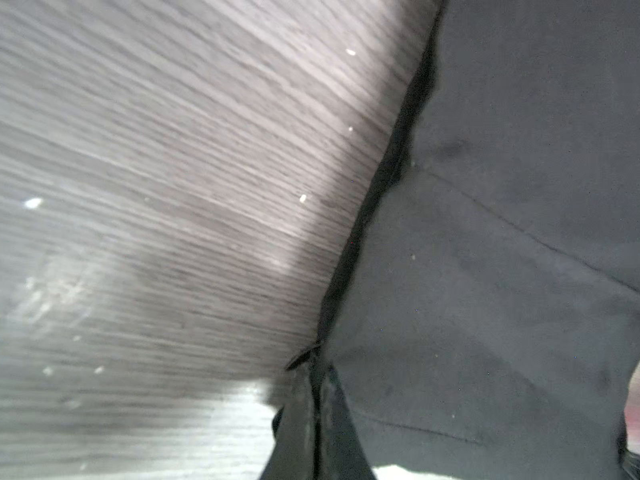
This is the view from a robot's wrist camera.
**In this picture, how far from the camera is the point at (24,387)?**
6.9 centimetres.

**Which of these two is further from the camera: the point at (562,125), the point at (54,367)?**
The point at (562,125).

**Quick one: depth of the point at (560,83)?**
9.8 centimetres.

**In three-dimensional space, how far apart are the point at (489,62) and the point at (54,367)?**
15.6 centimetres.

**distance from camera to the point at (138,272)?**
7.3 centimetres.

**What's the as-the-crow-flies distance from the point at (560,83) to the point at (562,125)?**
1.4 centimetres.

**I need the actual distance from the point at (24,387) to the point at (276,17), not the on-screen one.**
11.4 centimetres.

